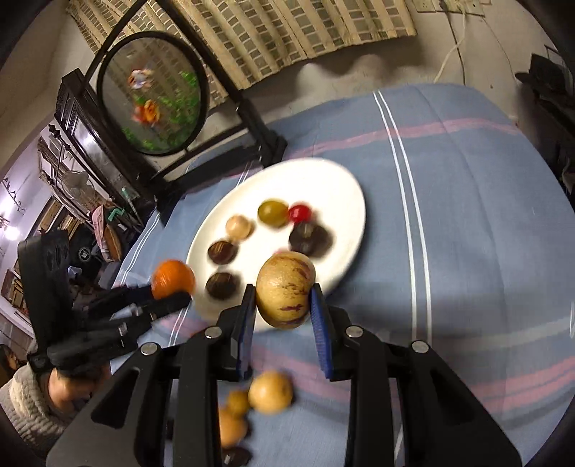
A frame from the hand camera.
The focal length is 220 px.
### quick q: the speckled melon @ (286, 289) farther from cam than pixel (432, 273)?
no

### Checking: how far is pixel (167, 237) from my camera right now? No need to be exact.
46 cm

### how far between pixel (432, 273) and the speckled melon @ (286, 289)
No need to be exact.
14 cm

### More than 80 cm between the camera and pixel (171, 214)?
no

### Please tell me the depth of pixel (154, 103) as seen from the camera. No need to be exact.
33 cm

